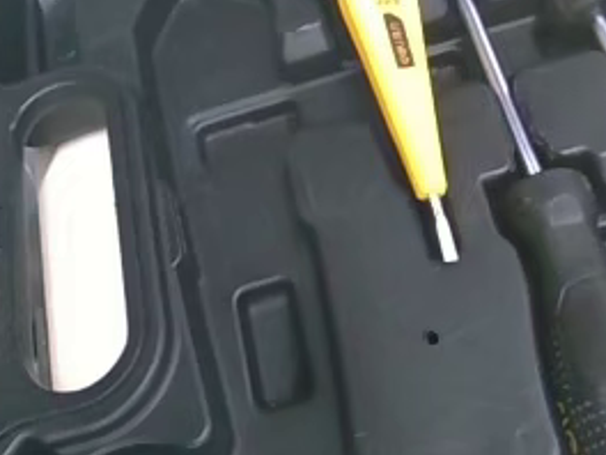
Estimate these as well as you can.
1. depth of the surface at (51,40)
262 mm
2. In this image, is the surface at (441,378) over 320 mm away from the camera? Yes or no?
no
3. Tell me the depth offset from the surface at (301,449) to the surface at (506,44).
33 mm
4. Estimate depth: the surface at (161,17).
252 mm
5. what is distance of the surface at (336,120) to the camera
225 mm
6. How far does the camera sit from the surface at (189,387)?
199 mm
